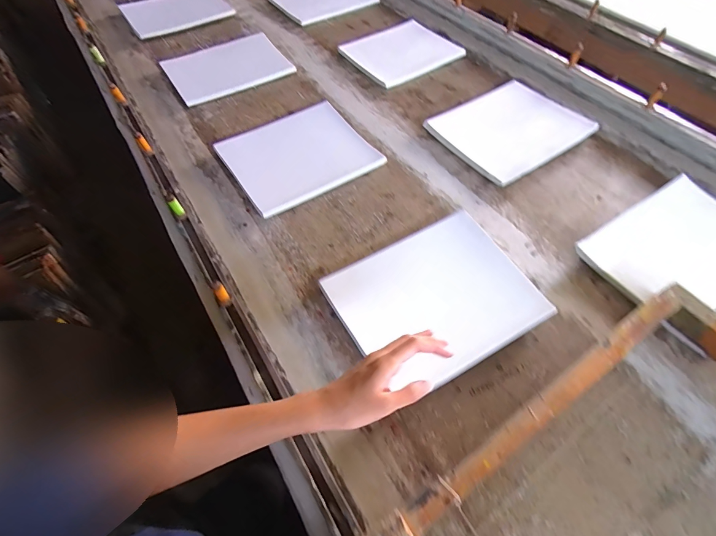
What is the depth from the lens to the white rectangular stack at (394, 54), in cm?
90.3
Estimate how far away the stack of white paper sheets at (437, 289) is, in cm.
51.3
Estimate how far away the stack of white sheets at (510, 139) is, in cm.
72.7
